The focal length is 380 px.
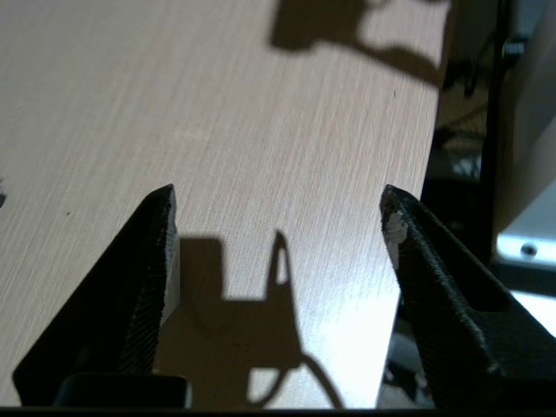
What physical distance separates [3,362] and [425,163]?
33.5cm

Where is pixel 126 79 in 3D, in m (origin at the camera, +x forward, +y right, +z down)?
(0.300, -0.125, -0.107)

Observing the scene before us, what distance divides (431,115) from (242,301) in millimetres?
190

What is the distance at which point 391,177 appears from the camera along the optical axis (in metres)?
0.274

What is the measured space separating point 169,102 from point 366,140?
0.509 feet

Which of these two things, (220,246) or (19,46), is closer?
(220,246)

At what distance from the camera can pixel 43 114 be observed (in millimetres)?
295

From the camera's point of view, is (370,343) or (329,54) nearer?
(370,343)

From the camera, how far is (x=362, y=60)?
0.963ft

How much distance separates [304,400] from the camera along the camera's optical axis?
0.242m

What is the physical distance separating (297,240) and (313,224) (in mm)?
16

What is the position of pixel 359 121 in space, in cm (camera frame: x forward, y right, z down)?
(28.3, 6.0, -6.4)

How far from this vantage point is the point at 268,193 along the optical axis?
0.904ft

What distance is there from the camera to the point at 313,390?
243mm

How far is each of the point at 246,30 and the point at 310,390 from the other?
27.4cm

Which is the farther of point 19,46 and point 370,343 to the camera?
point 19,46

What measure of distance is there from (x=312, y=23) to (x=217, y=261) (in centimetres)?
20.3

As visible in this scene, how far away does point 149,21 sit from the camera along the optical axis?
12.27 inches

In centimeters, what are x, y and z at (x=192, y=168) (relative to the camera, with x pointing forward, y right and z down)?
(28.2, -6.5, -3.0)

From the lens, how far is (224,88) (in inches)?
11.60

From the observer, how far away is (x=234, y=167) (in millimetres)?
281
